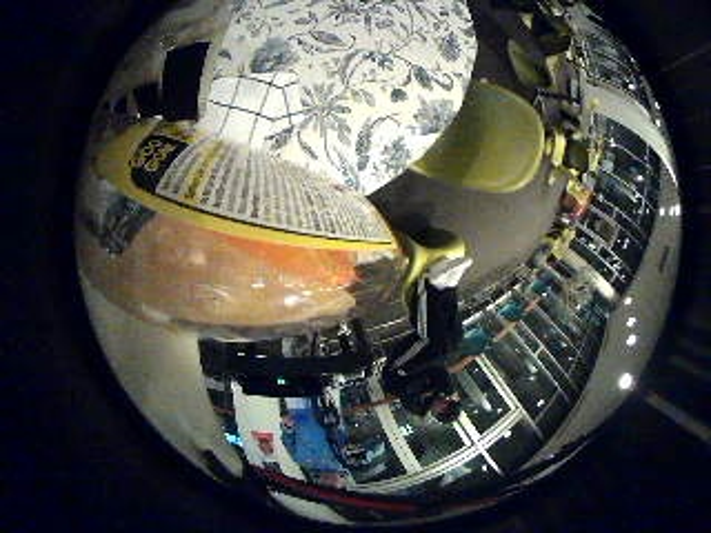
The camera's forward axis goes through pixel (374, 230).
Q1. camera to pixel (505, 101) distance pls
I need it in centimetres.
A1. 42.4 cm.

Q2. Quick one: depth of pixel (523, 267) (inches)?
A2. 134.7 in.

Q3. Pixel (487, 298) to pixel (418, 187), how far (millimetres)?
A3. 3363 mm.

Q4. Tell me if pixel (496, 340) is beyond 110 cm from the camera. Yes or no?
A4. Yes.

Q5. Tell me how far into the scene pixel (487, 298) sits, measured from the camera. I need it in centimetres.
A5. 307.4 cm.

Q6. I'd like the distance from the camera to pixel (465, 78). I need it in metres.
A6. 0.294 m.

